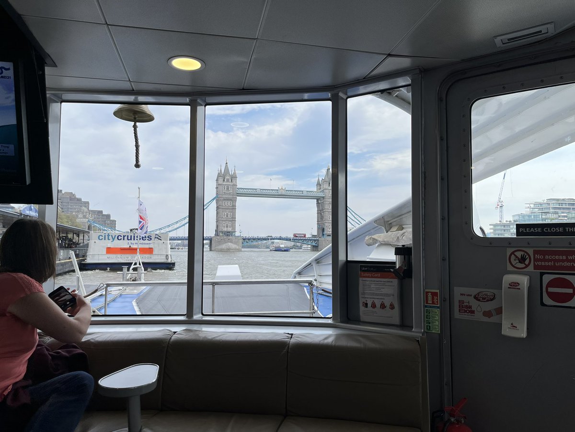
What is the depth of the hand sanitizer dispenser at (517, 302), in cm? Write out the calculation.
Opposite edges: (516, 274), (513, 337)
Actual size ≈ 36.1 cm
Apparent size = √((516 - 513)² + (337 - 274)²) = 63 px
Focal length ≈ 360 px
Depth = focal length × actual size / apparent size = 360 × 36.1 / 63 = 206.3 cm
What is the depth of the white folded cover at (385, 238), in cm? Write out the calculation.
Opposite edges: (364, 240), (412, 237)
Actual size ≈ 36.0 cm
Apparent size = √((412 - 364)² + (240 - 237)²) = 48 px
Depth = focal length × actual size / apparent size = 360 × 36.0 / 48 = 270.0 cm
